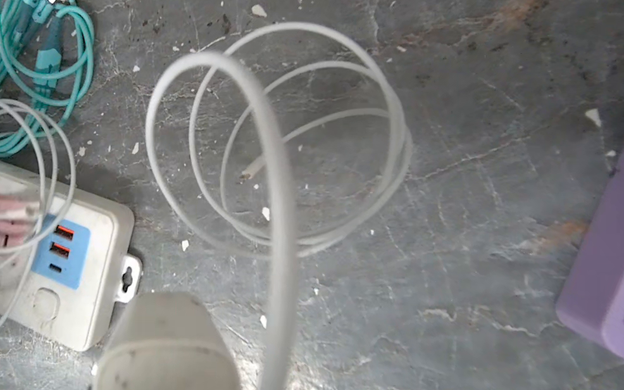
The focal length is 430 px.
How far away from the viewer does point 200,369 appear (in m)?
0.07

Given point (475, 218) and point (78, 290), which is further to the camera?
point (475, 218)

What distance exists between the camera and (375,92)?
0.786ft

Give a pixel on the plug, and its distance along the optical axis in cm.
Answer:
[166,367], 7.0 cm

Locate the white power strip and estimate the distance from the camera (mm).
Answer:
[95,223], 210 mm

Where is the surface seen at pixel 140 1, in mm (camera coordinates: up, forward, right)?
(109, 232, -100)

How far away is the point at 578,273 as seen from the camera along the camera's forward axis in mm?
241

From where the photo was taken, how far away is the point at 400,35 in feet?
0.78

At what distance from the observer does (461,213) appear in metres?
0.24

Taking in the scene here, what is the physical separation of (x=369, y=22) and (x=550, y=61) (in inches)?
3.18

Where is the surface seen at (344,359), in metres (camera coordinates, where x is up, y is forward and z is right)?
(-0.082, 0.248, 0.013)

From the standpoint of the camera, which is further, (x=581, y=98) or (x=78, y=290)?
(x=581, y=98)

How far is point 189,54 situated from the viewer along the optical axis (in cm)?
23.5

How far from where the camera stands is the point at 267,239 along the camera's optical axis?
242 millimetres

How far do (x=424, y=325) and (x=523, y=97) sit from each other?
0.371 ft

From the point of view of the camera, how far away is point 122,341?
0.233 ft
